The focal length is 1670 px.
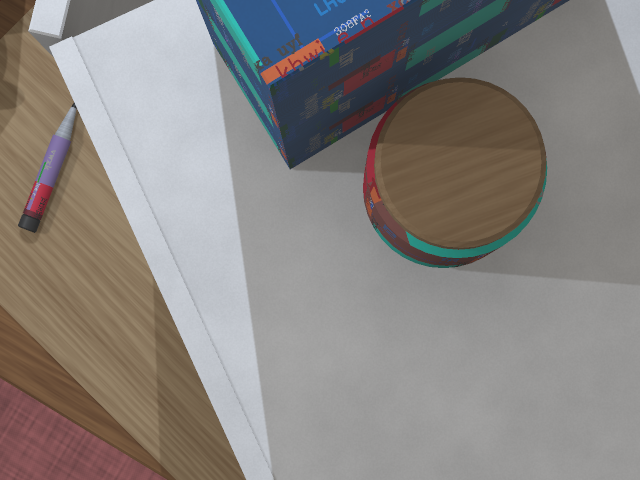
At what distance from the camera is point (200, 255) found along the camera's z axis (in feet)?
2.245

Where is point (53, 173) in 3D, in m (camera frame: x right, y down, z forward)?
(-0.179, -0.045, 1.124)

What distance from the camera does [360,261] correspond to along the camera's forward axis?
0.684 m

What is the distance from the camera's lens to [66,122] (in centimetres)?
112.7

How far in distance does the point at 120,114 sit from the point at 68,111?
45.2cm

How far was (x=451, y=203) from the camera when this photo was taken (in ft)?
1.909

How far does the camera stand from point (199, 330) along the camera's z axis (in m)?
0.682

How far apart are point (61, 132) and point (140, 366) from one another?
0.547 feet

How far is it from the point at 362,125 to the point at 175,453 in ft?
1.611

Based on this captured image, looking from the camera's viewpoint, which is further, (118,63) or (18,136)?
(18,136)

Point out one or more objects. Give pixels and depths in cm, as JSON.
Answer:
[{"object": "jar", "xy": [453, 172], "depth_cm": 58.3}]

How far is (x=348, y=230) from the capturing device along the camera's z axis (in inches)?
26.95

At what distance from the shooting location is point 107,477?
1.814 meters

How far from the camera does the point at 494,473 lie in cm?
67.8

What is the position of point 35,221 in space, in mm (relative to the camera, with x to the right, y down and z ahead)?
(-191, -12, 1122)

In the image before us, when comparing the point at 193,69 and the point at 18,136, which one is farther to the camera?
the point at 18,136

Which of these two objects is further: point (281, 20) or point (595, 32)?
point (595, 32)

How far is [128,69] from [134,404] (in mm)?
474
